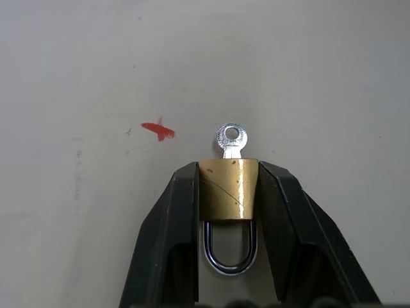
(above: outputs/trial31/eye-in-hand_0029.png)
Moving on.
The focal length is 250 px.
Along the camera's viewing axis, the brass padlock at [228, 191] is 3.4 inches out.
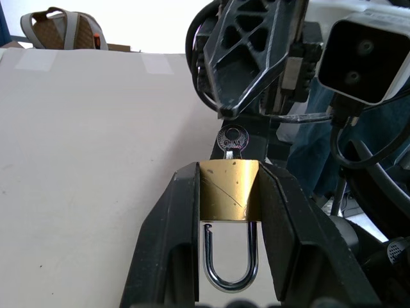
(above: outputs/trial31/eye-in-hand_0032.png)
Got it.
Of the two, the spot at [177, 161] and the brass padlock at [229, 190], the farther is the spot at [177, 161].
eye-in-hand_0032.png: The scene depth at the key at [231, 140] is 4.9 inches.
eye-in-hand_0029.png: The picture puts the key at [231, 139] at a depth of 4.0 inches.
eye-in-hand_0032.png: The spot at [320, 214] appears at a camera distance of 2.7 inches.
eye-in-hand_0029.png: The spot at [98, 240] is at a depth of 3.4 inches.
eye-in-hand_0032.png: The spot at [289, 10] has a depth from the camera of 4.0 inches.
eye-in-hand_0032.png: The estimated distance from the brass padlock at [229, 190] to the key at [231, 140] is 1.5 inches.
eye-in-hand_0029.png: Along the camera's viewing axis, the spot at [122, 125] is 4.2 inches out.
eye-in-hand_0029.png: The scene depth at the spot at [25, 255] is 3.4 inches.
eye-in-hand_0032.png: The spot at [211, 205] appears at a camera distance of 3.6 inches.
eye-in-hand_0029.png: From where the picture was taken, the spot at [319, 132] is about 4.0 inches away.
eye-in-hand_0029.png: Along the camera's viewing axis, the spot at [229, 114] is 4.2 inches out.
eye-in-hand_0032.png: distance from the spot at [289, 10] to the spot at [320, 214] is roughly 3.3 inches
